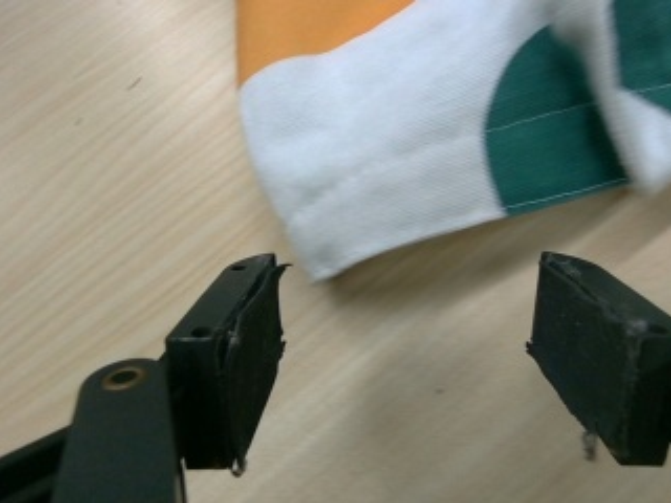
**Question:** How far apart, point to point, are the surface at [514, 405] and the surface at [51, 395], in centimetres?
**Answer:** about 16 cm

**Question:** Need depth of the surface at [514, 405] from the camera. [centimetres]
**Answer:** about 12 cm

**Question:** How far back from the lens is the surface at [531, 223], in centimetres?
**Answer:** about 14 cm

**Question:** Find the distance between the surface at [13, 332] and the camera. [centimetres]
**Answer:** about 19 cm

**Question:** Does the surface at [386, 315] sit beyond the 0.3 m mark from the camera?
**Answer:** no

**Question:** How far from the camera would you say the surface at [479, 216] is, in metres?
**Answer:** about 0.14 m

